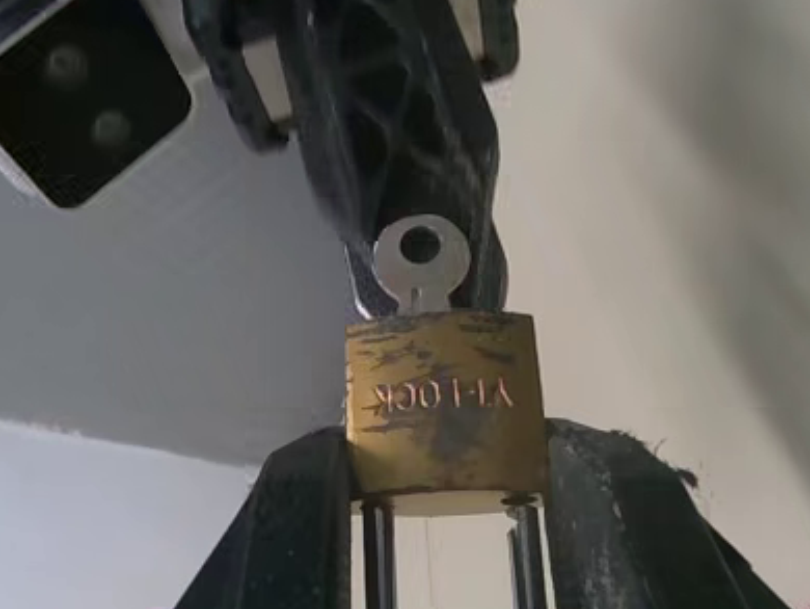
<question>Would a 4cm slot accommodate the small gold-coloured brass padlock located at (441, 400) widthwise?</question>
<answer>yes</answer>
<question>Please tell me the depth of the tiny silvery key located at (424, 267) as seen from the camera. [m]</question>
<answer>0.115m</answer>
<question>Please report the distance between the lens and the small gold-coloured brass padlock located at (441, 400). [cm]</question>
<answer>9.6cm</answer>
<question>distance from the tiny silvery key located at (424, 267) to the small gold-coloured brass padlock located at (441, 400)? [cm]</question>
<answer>2.6cm</answer>
